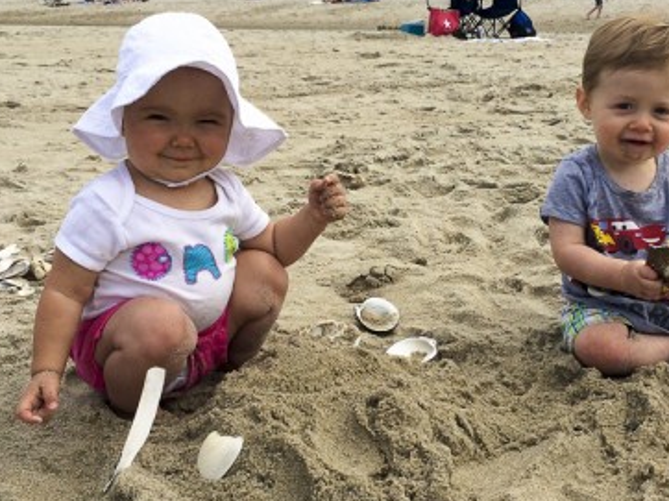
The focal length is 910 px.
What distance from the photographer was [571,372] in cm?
283

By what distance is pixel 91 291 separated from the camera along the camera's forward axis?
2525 millimetres

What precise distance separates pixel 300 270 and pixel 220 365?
1.06m

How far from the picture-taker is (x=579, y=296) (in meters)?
3.05

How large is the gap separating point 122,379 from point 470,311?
138 centimetres

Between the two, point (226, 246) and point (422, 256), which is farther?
point (422, 256)

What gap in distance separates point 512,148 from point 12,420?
375cm

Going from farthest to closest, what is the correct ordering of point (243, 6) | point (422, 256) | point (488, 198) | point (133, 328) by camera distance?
point (243, 6) > point (488, 198) > point (422, 256) > point (133, 328)

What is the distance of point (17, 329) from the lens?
10.8ft

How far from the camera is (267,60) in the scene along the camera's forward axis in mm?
10765

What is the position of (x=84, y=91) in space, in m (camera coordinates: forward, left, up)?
(8.20, 2.22, 1.41)

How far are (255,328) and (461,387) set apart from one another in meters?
0.66

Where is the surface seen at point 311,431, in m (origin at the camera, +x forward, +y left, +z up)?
(2.31, 0.06, -0.46)

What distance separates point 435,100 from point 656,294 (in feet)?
16.3

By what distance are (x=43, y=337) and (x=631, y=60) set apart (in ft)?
6.25

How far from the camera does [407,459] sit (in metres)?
2.21

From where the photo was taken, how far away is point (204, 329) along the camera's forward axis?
272 centimetres

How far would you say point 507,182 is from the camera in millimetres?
4968

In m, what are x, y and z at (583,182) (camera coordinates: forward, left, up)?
(3.01, -0.83, 0.23)

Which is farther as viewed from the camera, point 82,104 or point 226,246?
point 82,104

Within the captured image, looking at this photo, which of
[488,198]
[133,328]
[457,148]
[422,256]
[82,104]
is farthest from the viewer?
[82,104]

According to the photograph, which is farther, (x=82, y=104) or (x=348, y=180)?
(x=82, y=104)

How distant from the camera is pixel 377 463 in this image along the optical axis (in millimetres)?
2241
